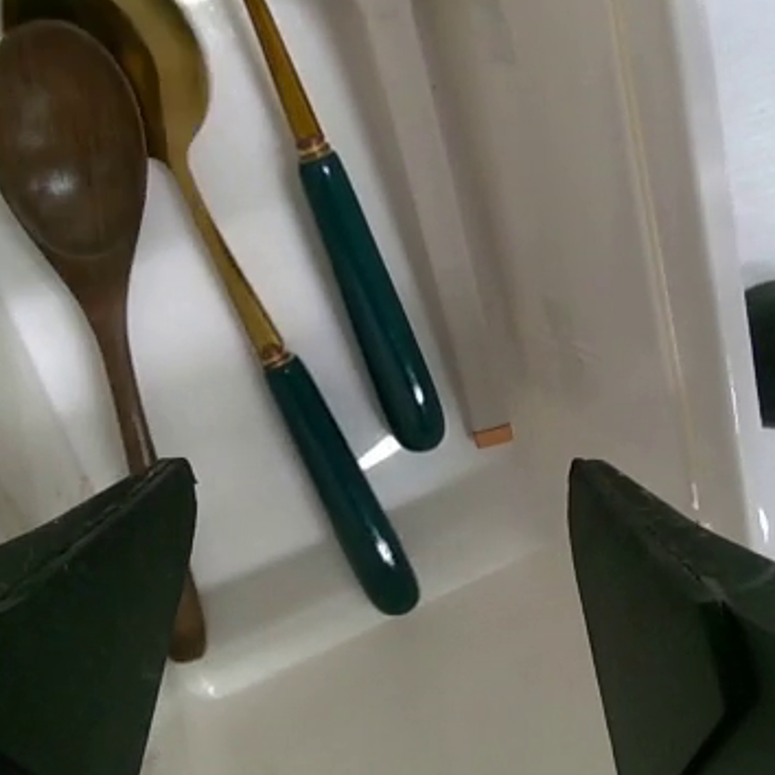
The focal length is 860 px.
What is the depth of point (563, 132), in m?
0.180
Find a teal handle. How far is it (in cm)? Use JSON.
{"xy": [406, 390], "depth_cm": 22.3}
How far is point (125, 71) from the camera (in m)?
0.177
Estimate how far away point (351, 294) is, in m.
0.213
